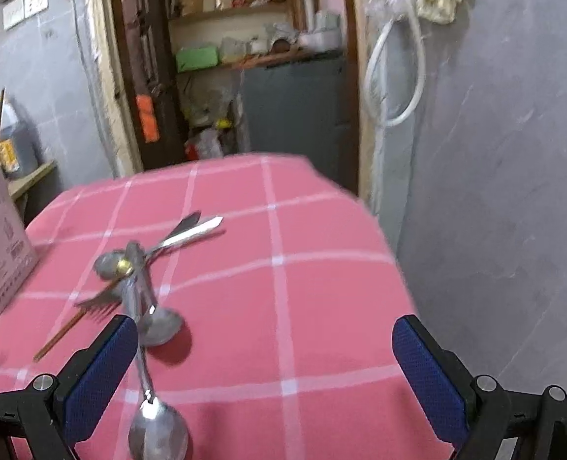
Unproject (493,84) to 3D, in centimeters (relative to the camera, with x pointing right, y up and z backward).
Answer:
(41.9, 28.3, -44.0)

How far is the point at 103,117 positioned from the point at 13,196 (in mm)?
326

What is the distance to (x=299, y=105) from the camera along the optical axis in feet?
3.631

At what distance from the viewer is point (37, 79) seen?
56.0 cm

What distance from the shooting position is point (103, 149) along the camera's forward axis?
0.721 m

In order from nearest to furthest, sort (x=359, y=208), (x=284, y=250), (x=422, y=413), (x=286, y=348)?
1. (x=422, y=413)
2. (x=286, y=348)
3. (x=284, y=250)
4. (x=359, y=208)

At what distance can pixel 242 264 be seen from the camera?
9.85 inches

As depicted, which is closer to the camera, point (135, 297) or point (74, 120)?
point (135, 297)

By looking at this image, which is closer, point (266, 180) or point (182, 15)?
point (266, 180)

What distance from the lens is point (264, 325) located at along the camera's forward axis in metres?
0.194

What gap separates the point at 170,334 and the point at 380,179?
0.826 meters

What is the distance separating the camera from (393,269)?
23.5cm

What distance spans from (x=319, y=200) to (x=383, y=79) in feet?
1.881

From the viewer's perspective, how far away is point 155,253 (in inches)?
11.23

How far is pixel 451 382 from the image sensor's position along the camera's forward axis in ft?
0.220

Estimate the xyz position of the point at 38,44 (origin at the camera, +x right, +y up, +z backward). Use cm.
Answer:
(-66.2, 52.0, -50.7)

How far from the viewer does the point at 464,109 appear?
556 millimetres

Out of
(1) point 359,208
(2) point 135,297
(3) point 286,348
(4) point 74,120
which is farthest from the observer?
(4) point 74,120

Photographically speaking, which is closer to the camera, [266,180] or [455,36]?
[266,180]

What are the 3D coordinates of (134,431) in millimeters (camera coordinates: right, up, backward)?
(-77, -107, -119)

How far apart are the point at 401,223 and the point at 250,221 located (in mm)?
794

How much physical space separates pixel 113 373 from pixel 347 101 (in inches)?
49.22

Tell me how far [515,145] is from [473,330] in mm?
444
